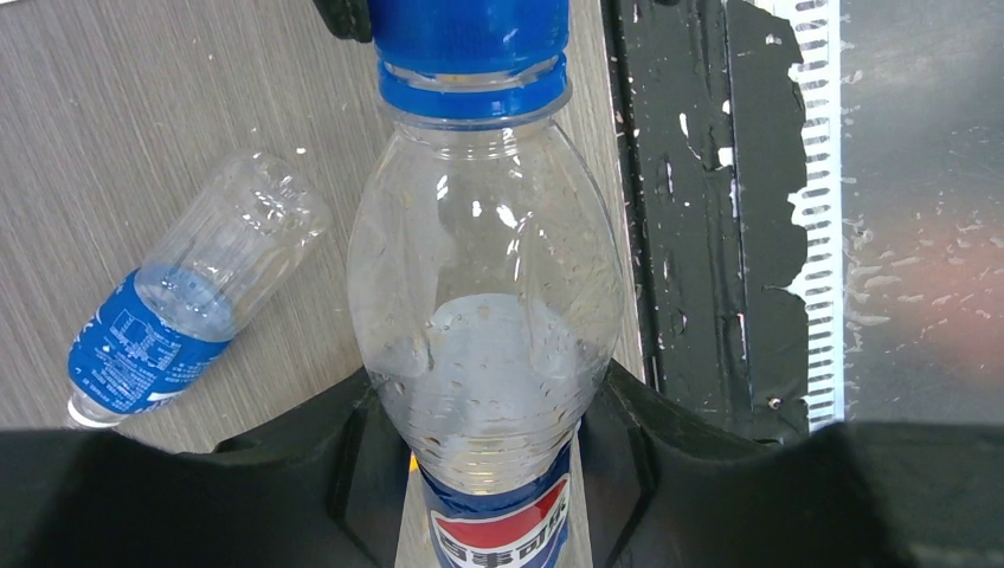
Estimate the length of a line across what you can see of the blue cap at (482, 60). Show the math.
True size ≈ 2.8 cm
Endpoints: (378, 60), (566, 60)
Size in pixels = 566 - 378 = 188 px
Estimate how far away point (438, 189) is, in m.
0.079
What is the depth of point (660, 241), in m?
0.332
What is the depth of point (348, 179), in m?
0.314
